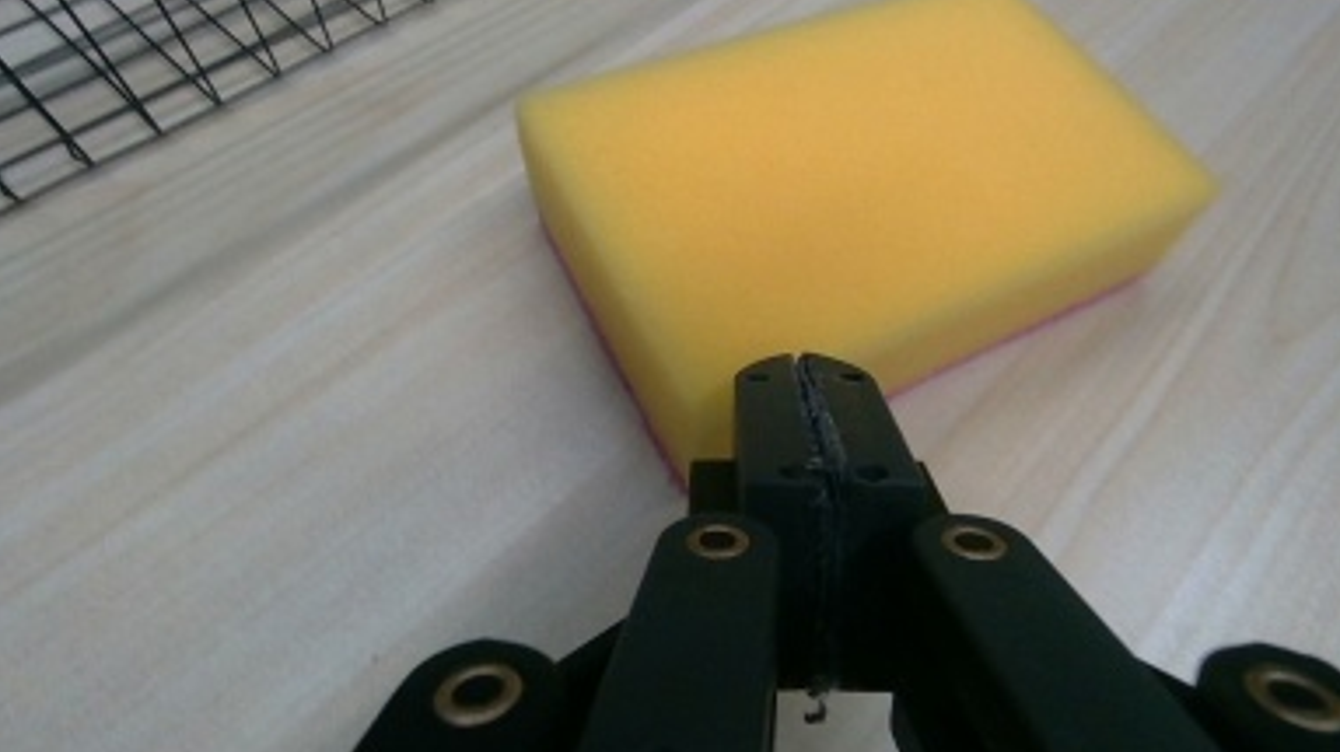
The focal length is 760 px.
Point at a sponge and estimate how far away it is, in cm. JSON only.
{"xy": [858, 183], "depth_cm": 13.7}
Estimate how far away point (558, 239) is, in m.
0.146
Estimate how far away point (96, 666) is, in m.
0.110
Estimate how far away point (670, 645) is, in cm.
5.7
